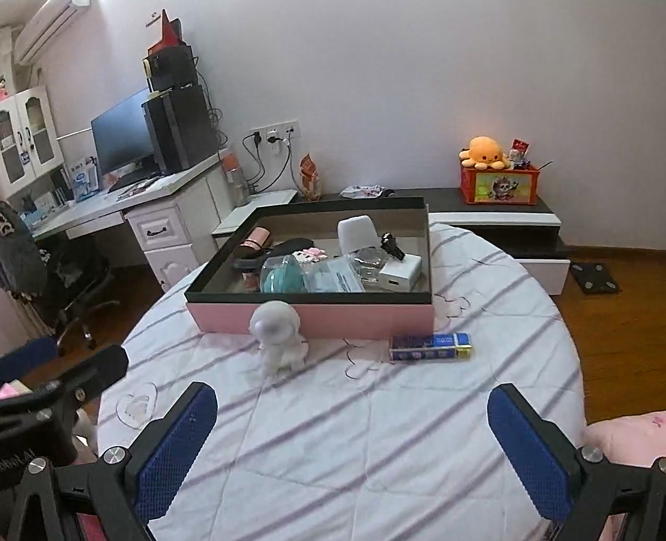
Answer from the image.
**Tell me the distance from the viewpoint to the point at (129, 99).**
1282 millimeters

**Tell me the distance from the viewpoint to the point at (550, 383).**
233 millimeters

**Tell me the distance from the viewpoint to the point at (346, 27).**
1124 millimeters

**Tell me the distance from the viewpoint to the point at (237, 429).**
258 millimeters

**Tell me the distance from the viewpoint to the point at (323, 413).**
262 millimeters

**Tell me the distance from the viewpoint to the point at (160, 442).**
71 millimeters

